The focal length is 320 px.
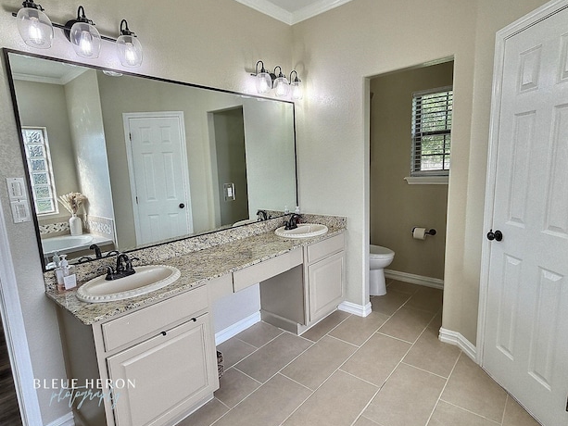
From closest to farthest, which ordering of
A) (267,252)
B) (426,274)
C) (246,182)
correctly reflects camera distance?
(267,252), (246,182), (426,274)

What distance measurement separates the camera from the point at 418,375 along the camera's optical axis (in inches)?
82.3

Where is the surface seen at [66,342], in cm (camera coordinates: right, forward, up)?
(-116, 170, -69)

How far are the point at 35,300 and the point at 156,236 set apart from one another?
0.69 m

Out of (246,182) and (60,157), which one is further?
(246,182)

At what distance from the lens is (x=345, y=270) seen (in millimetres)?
2913

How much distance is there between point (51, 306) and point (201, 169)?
122 cm

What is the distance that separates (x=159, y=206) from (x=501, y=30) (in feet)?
7.52

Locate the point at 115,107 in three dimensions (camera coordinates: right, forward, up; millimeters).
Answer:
(-1000, 1905, 624)

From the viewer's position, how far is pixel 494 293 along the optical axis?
1.98m

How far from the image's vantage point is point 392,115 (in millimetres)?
3539

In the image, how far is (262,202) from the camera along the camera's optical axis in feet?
9.33

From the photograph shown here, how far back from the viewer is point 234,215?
2601 millimetres

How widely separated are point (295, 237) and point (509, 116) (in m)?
1.55

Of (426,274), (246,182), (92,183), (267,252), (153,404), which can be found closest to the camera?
(153,404)

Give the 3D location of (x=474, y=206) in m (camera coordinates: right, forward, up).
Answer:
(1.25, 2.12, 0.04)

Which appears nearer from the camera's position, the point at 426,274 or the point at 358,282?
the point at 358,282

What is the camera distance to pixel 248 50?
2.58 meters

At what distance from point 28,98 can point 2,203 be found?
1.71 ft

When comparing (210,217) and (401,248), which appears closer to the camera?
(210,217)

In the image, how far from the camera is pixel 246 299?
9.13ft

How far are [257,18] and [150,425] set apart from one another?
2.85 meters

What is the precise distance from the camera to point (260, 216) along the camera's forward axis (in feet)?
9.25
